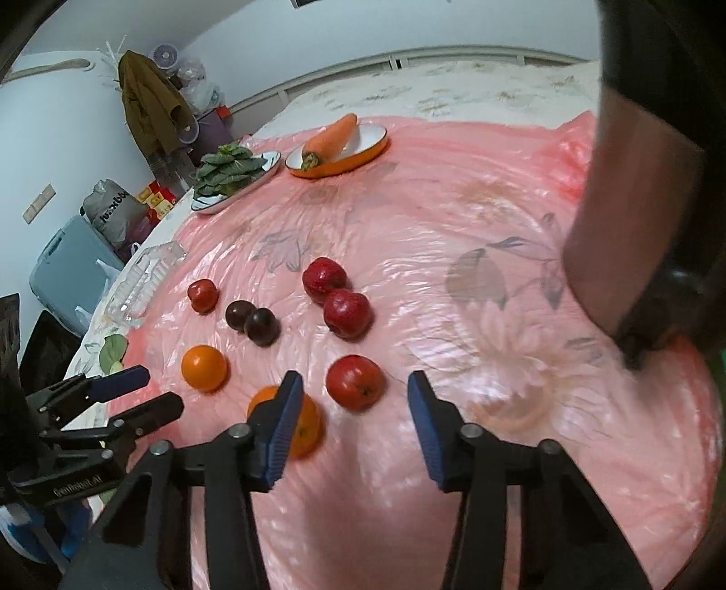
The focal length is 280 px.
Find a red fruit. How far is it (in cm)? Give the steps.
Position in the image: (323, 275)
Opposite edges: (306, 292), (339, 265)
Span in the image = √((339 - 306)² + (292 - 265)²) = 43 px
Actual span ≈ 3.2 cm
Distance from the camera = focal length × actual span / span in the image = 280 × 3.2 / 43 = 20.8 cm
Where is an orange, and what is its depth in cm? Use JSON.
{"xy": [205, 367], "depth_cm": 19.3}
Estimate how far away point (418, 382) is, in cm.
10.7
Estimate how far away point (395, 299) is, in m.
0.197
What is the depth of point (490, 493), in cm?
5.0
